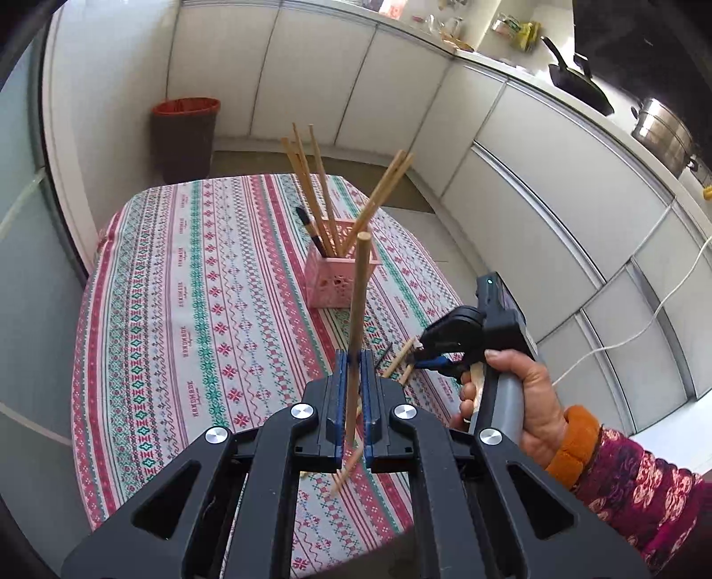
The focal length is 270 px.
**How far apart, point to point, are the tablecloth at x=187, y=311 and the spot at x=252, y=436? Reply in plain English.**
Between the tablecloth at x=187, y=311 and the spot at x=252, y=436, the distance is 0.291 m.

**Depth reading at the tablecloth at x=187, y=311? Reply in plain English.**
The depth of the tablecloth at x=187, y=311 is 0.299 m.

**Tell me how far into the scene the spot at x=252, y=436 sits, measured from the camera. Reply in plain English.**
The spot at x=252, y=436 appears at a camera distance of 0.071 m.

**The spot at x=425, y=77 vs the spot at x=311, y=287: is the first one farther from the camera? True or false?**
true

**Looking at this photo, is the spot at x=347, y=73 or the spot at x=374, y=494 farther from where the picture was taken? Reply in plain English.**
Of the two, the spot at x=347, y=73 and the spot at x=374, y=494, the farther is the spot at x=347, y=73.

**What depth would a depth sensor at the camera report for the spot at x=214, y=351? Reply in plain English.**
Looking through the camera, the spot at x=214, y=351 is about 0.283 m away.

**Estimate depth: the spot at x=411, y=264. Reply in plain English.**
Looking through the camera, the spot at x=411, y=264 is about 0.493 m away.

